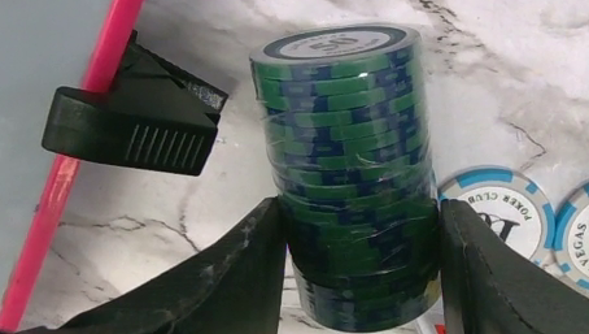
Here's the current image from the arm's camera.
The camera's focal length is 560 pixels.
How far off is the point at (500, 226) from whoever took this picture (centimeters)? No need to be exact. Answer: 16 cm
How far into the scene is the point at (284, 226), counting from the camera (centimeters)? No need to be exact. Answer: 14 cm
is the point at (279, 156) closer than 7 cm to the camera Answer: no
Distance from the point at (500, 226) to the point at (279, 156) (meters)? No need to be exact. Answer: 0.08 m
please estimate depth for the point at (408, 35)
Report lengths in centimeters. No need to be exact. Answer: 13 cm
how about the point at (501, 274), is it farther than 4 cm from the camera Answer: yes
